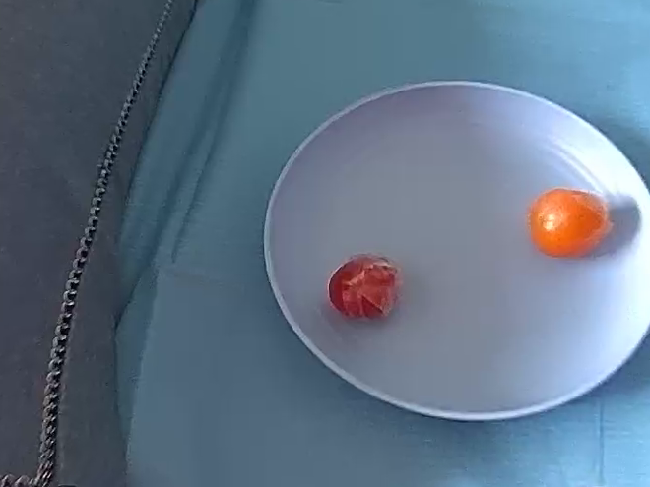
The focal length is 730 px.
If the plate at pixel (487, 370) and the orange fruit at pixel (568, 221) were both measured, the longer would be the plate.
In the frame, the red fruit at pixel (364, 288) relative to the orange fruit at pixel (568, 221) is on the left.
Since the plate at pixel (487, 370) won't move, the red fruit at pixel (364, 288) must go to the right in the image to meet it.
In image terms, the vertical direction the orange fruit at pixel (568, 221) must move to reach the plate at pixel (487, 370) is down.
